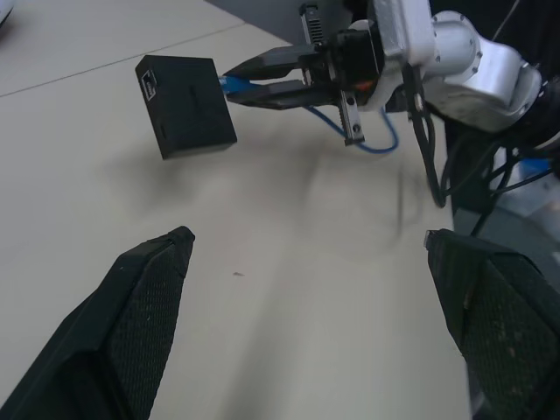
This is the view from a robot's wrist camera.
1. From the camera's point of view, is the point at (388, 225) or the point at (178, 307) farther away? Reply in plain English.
My answer is the point at (388, 225).
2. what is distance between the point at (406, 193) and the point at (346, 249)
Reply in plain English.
roughly 129mm
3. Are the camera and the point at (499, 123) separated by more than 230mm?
Yes
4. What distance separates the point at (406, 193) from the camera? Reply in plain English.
Around 369mm.
